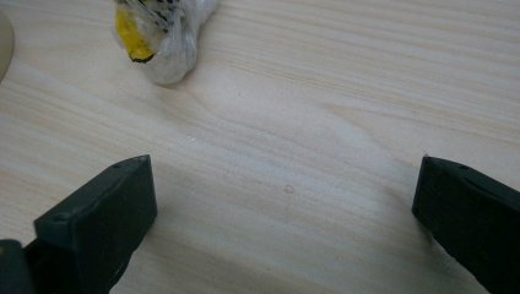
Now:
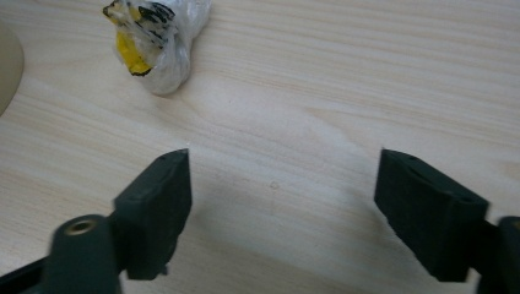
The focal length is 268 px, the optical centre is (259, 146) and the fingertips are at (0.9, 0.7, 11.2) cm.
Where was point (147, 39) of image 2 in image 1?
[151, 19]
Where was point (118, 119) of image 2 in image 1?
[115, 110]
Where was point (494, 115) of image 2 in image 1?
out of view
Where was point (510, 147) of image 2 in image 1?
out of view
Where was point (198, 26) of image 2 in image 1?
[206, 11]
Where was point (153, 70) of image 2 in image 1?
[156, 56]
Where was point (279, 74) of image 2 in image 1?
[293, 66]
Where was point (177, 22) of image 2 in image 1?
[184, 4]
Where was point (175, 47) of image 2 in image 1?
[182, 31]
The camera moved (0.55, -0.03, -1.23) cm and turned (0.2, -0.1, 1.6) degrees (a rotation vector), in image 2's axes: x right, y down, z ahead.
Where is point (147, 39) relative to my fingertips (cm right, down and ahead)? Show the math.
Match in image 1: (151, 19)
Lens distortion: small
Corrected for the turn = (151, 19) rotated by (-0.2, 0.1, -1.6) degrees = (148, 23)
Parallax in y = 23 - 39 = -16 px
Pixels from centre = 23 - 146 = -123 px
Depth = (focal length × move down - pixels from centre × move ahead) / parallax = (268 × (-0.03) - (-123) × (-1.23)) / (-16) = (-8.04 - 151.29) / (-16) = -159.33 / (-16) = 10.0 cm
Right of the camera = (x - centre x) × depth / focal length = (147 - 259) × 10.0 / 268 = -4.2 cm
Down from the camera = (y - centre y) × depth / focal length = (39 - 146) × 10.0 / 268 = -4.0 cm
Offset = (right, down, depth) - fingertips = (-4.2, -4.0, 10.0) - (0.9, 0.7, 11.2) = (-5.1, -4.7, -1.2) cm
Between the fingers? no
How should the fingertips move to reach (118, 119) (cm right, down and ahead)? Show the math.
Match in image 1: (115, 110)
Lens distortion: small
Corrected for the turn = (115, 110) rotated by (-0.2, 0.1, -1.6) degrees = (115, 115)
Parallax in y = 115 - 119 = -4 px, too small to triangulate
Estimated depth ≈ 13.0 cm
Right of the camera = (x - centre x) × depth / focal length = (118 - 259) × 13.0 / 268 = -6.8 cm
Down from the camera = (y - centre y) × depth / focal length = (119 - 146) × 13.0 / 268 = -1.3 cm
Offset = (right, down, depth) - fingertips = (-6.8, -1.3, 13.0) - (0.9, 0.7, 11.2) = (-7.7, -2.0, 1.8) cm
Between the fingers? no
